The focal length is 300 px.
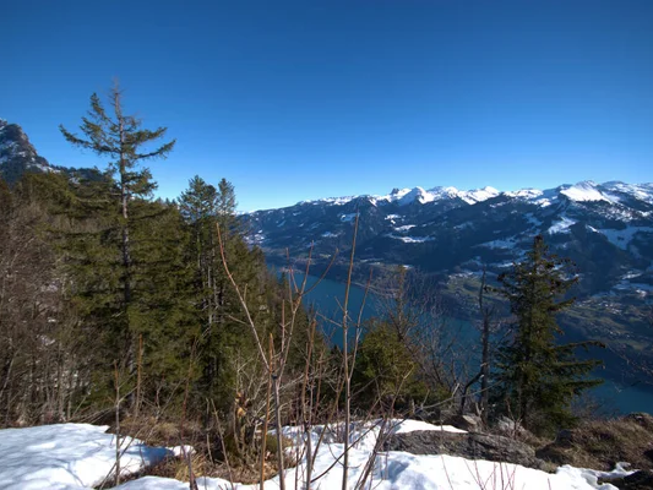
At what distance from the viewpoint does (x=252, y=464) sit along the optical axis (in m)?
3.39

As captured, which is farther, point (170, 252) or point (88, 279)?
point (170, 252)

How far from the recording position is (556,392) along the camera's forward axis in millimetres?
12606

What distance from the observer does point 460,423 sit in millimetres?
8610

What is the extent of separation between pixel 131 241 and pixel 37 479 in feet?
30.8

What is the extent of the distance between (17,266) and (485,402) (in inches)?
572

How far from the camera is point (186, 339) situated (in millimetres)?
12468

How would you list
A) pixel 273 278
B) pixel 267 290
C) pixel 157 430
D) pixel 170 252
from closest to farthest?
pixel 157 430 < pixel 170 252 < pixel 267 290 < pixel 273 278

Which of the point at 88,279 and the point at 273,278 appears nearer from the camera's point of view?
the point at 88,279

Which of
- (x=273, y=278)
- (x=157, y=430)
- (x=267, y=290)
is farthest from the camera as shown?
(x=273, y=278)

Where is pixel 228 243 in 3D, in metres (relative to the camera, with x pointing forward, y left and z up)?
(13.97, 4.55, 0.07)

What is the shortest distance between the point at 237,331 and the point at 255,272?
343 centimetres

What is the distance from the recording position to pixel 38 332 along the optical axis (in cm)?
927

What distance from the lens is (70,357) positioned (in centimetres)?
965

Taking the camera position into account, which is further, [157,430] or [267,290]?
[267,290]

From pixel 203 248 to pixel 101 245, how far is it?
4245 millimetres

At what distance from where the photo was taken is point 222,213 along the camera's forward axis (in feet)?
46.6

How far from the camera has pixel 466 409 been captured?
38.7ft

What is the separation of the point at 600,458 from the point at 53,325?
14.7 metres

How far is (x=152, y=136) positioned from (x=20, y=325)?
691 cm

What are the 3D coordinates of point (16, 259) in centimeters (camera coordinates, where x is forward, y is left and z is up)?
(860, 895, -42)

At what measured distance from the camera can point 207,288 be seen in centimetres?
1348

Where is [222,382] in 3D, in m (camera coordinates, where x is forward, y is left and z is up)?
(13.23, 4.58, -6.05)
